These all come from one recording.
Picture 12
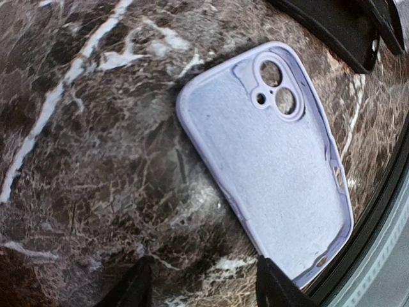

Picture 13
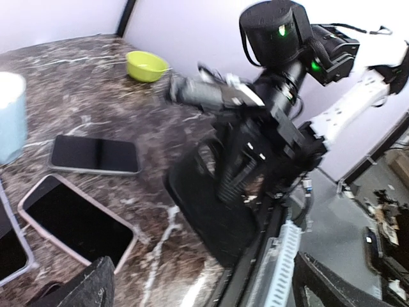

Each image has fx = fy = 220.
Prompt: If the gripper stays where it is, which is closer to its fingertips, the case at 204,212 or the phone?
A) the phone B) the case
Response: B

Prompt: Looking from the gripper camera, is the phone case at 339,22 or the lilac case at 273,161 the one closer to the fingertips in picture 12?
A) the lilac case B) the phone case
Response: A

